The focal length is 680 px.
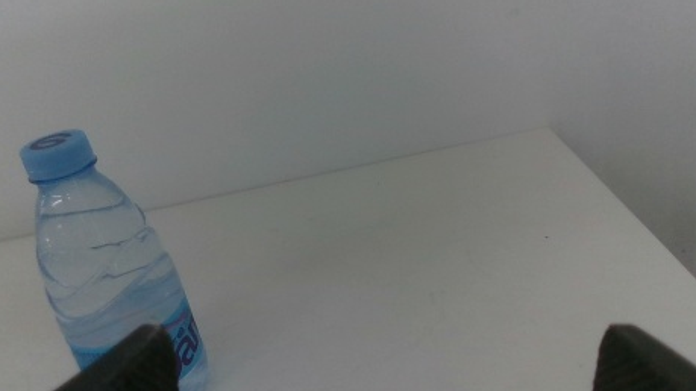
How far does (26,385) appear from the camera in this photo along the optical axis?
1.394ft

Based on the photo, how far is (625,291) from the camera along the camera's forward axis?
39.8 cm

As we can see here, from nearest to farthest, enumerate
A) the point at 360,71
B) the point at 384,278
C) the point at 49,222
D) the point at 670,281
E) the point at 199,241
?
the point at 49,222, the point at 670,281, the point at 384,278, the point at 199,241, the point at 360,71

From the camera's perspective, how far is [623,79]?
0.63m

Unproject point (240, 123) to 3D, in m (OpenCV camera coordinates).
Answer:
(-0.097, -0.065, 0.614)

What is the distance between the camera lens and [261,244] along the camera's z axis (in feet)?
1.76

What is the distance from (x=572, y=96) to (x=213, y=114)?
32.8 cm

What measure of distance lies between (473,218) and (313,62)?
0.659 ft

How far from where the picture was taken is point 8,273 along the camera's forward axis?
0.58 m

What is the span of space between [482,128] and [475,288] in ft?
0.81

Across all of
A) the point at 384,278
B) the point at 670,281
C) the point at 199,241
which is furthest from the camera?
the point at 199,241

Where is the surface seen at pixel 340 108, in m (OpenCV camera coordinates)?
(-0.007, -0.079, 0.617)

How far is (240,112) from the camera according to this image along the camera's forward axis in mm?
610

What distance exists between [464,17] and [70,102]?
34.8 centimetres

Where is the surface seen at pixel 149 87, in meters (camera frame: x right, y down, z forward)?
(-0.172, -0.094, 0.592)

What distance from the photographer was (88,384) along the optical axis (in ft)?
0.30

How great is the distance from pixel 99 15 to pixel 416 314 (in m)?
0.36

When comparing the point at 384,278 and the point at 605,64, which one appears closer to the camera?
the point at 384,278

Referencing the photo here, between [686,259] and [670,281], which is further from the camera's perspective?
[686,259]

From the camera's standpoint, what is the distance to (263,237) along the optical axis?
549mm

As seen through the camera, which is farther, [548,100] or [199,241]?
[548,100]

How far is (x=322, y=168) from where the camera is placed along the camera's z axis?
2.108 feet

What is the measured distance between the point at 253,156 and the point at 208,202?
6.1 cm
